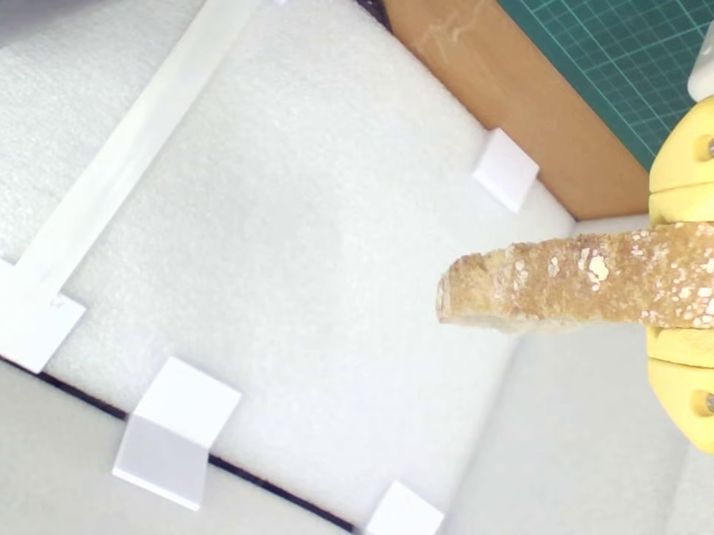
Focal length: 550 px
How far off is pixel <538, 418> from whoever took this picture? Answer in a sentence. It's about 58.5 cm away.
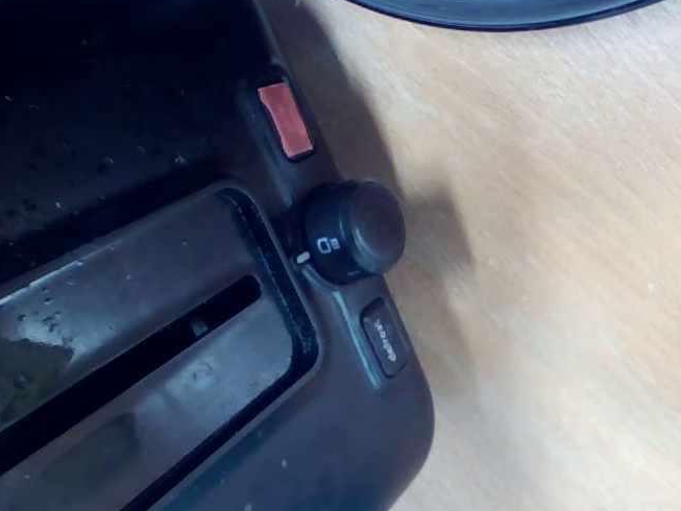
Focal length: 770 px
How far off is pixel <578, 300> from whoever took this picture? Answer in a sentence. It's about 31.0 cm away.
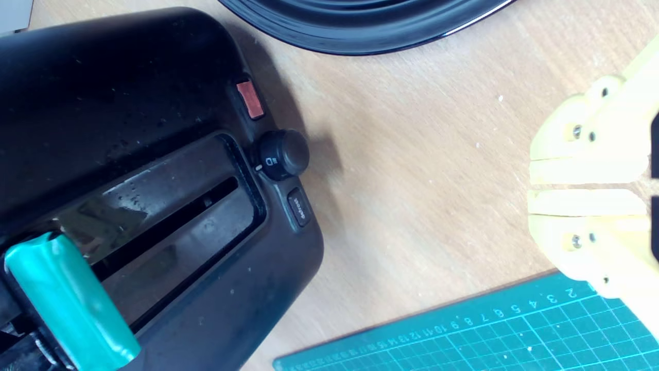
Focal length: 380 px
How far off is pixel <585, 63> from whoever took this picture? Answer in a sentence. It's about 22.0 cm away.
